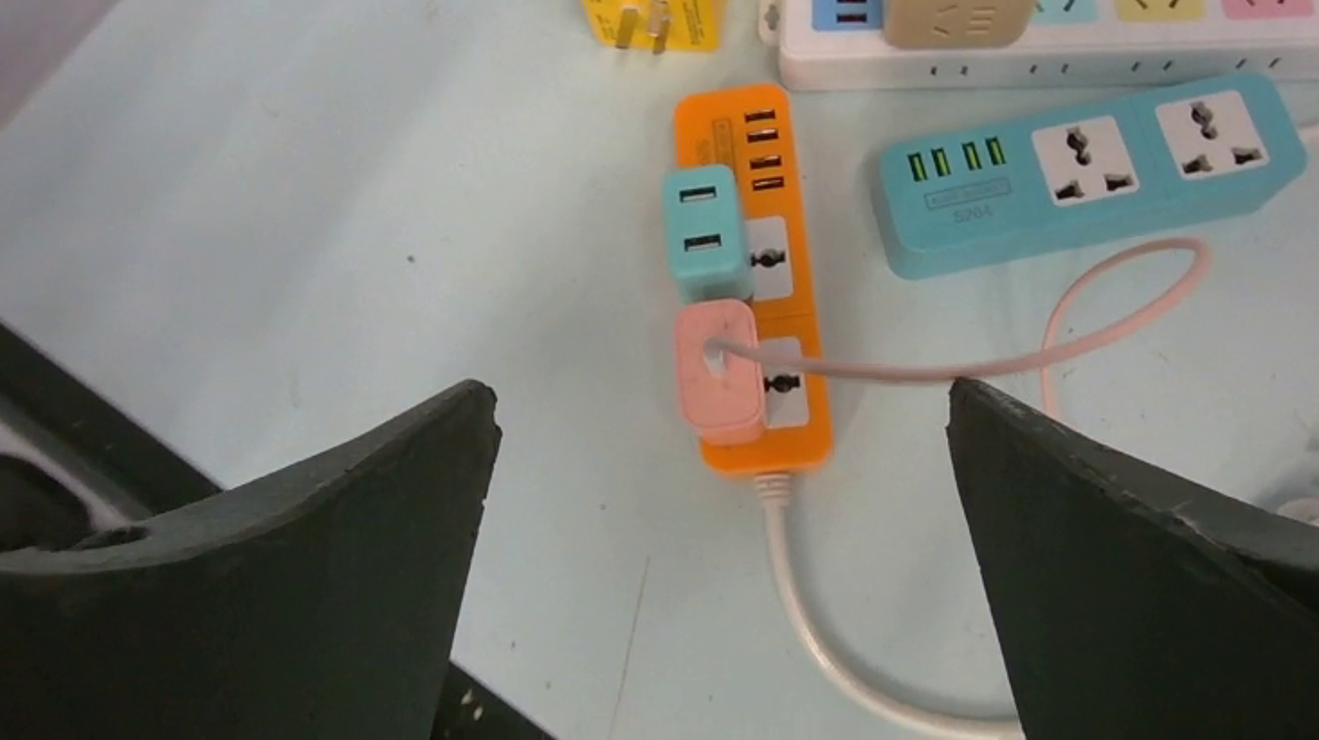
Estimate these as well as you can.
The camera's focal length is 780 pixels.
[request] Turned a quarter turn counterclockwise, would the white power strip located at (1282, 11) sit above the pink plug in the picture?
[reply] yes
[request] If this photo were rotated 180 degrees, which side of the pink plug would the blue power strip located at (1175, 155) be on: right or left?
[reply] left
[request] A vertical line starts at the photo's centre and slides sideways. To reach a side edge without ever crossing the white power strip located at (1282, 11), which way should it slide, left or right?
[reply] left
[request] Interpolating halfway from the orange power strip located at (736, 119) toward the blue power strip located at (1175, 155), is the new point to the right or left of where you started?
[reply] right
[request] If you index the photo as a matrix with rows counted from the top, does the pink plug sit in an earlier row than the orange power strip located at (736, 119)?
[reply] no
